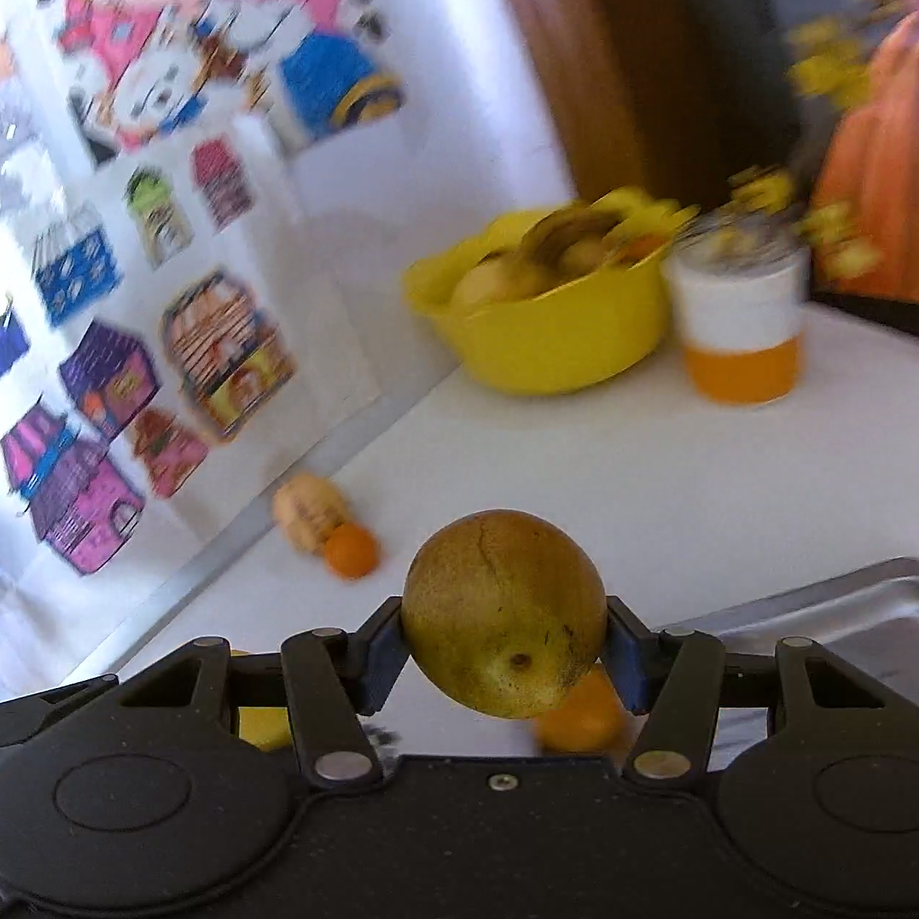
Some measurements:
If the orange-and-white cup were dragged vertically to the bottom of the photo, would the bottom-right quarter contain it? Yes.
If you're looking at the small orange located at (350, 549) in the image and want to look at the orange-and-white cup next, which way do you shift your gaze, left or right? Right.
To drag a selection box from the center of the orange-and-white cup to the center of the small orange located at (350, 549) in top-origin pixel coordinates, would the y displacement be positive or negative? Positive.
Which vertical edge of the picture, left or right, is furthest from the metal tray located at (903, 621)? Left.
